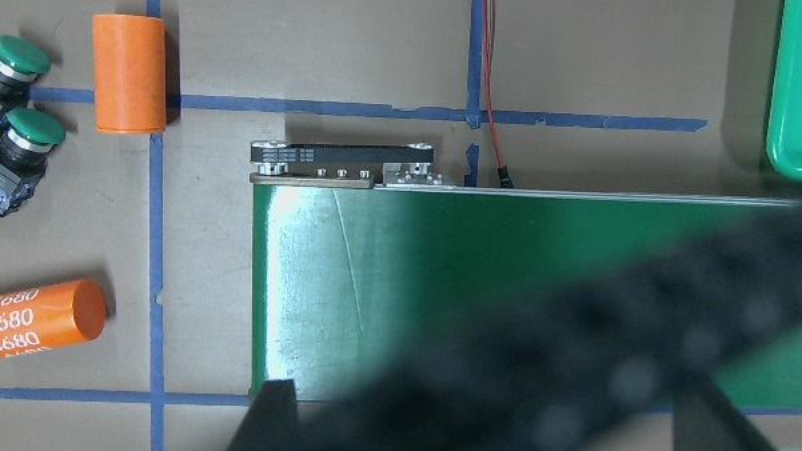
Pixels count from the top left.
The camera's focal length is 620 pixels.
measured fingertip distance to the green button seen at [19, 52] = 17.0 inches.
